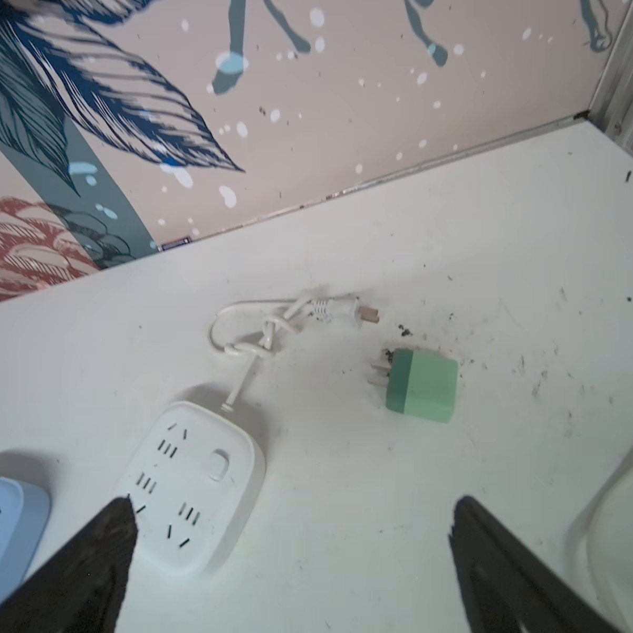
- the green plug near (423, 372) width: 0.046 m.
